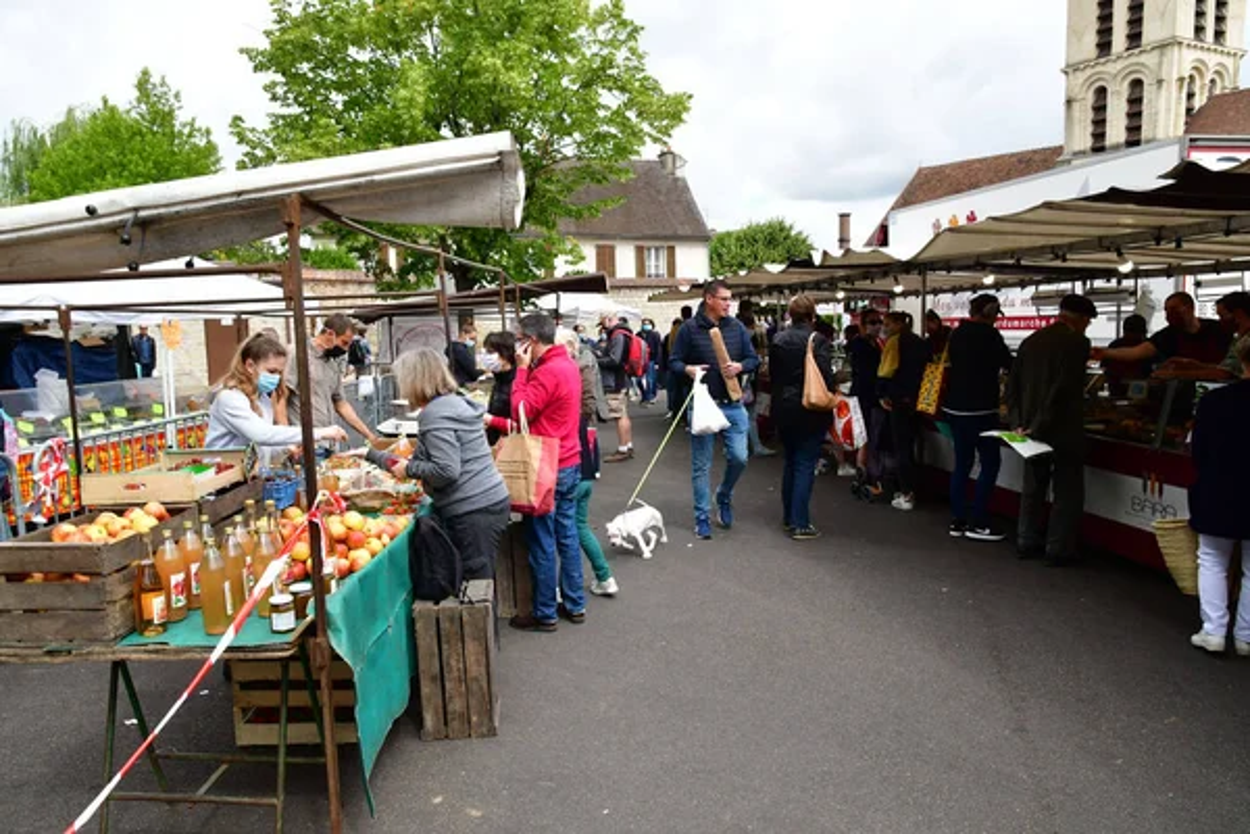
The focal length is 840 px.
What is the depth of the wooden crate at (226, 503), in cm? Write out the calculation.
Edge pixels: (197, 514), (263, 486)
Real size ≈ 36.7 cm
Size in pixels = √((263 - 197)² + (514 - 486)²) = 72 px
Depth = focal length × real size / size in pixels = 840 × 36.7 / 72 = 428.2 cm
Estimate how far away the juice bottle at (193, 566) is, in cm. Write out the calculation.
Edge pixels: (186, 519), (198, 607)
Real size ≈ 35.3 cm
Size in pixels = √((198 - 186)² + (607 - 519)²) = 89 px
Depth = focal length × real size / size in pixels = 840 × 35.3 / 89 = 333.2 cm
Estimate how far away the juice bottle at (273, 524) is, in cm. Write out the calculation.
Edge pixels: (267, 499), (277, 553)
Real size ≈ 25.3 cm
Size in pixels = √((277 - 267)² + (553 - 499)²) = 55 px
Depth = focal length × real size / size in pixels = 840 × 25.3 / 55 = 386.4 cm
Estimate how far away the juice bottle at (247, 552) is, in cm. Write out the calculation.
Edge pixels: (237, 519), (249, 592)
Real size ≈ 29.8 cm
Size in pixels = √((249 - 237)² + (592 - 519)²) = 74 px
Depth = focal length × real size / size in pixels = 840 × 29.8 / 74 = 338.3 cm
